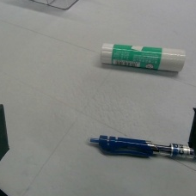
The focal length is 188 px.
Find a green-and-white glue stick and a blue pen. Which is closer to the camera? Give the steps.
Green-and-white glue stick: pixel (143, 57), depth ≈ 22.3 cm
Blue pen: pixel (126, 145), depth ≈ 18.0 cm
Depths: 18.0 < 22.3
Closer: blue pen
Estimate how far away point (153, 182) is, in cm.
16.7
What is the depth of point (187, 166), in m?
0.170
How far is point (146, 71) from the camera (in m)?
0.236
